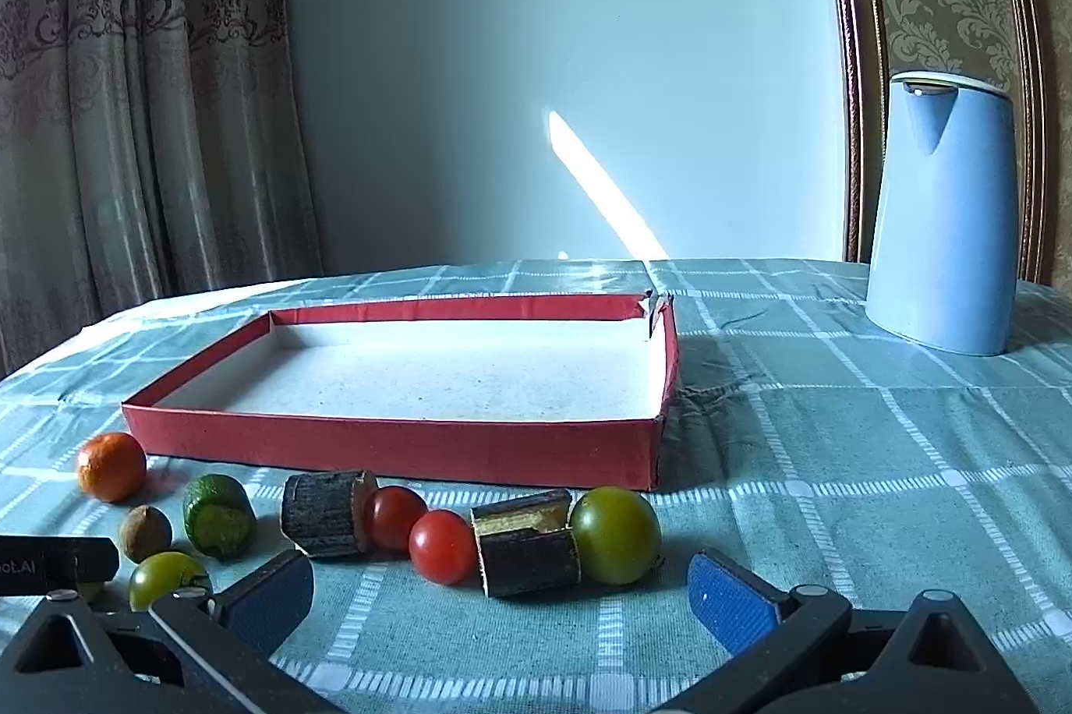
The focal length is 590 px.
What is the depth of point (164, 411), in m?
0.29
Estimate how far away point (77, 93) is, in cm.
71.2
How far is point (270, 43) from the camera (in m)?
1.15
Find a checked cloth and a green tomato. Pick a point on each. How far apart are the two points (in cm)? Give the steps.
Checked cloth: at (857, 519), depth ≈ 21.4 cm
Green tomato: at (616, 535), depth ≈ 19.0 cm
Offset across the image ≈ 11.4 cm
Depth offset = 21.4 − 19.0 = 2.4 cm
Straight-line distance = √(offset across the image² + depth offset²) = √(11.4² + 2.4²) = 11.6 cm
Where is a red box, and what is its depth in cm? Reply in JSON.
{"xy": [398, 452], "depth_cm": 26.6}
